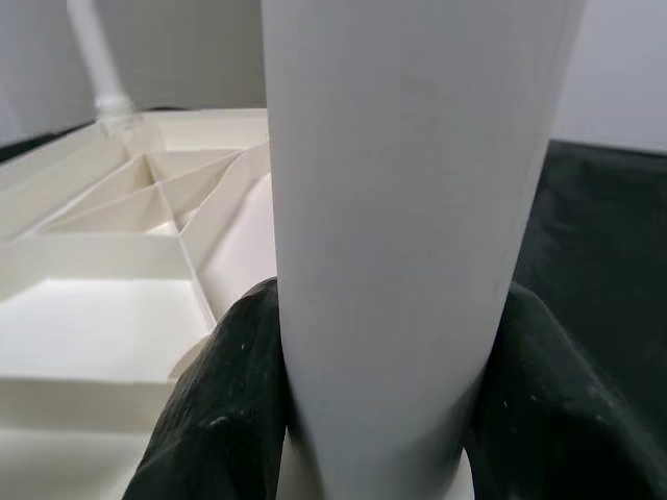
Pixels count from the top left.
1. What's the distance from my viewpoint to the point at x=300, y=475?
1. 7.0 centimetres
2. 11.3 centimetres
1
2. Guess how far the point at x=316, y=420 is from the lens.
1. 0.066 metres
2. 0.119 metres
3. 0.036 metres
1
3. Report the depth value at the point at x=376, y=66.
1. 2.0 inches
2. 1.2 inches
1
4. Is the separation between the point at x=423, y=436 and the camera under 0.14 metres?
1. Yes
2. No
1
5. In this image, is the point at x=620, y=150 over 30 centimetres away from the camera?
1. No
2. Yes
2
